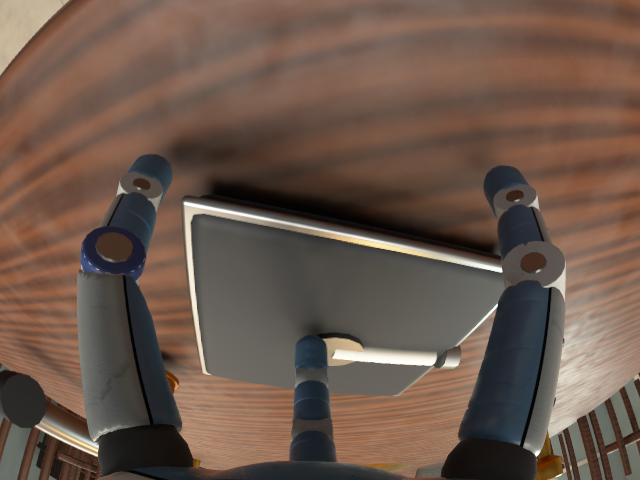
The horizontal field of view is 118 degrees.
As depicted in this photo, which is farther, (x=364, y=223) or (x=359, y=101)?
(x=364, y=223)

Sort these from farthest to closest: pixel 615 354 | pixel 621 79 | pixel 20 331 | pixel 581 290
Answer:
pixel 615 354, pixel 20 331, pixel 581 290, pixel 621 79

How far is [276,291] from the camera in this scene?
0.16 m

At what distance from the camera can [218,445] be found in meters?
0.61

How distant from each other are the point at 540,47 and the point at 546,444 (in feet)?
3.39

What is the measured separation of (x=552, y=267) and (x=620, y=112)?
13.3cm

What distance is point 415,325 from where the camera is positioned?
177mm

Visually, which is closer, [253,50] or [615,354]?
[253,50]

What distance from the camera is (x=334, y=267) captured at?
0.14 m

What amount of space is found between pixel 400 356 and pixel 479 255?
90mm

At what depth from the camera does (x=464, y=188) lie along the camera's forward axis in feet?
0.46

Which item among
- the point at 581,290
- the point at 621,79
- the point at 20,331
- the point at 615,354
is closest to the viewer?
the point at 621,79

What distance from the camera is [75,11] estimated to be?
0.08 metres

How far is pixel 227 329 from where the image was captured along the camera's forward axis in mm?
183

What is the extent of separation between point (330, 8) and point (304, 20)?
0.01m

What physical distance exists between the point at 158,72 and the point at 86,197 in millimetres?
91

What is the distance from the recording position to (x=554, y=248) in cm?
6.4

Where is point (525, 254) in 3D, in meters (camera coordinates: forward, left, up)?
(0.069, -0.054, -0.004)

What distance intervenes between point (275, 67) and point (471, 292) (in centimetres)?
14.7

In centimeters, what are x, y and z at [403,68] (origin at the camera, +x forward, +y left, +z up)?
(10.4, -3.2, 6.6)

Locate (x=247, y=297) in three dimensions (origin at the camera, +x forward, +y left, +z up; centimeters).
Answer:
(16.0, 3.8, -3.1)

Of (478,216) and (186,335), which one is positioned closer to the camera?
(478,216)

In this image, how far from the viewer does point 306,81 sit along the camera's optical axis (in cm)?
10.9
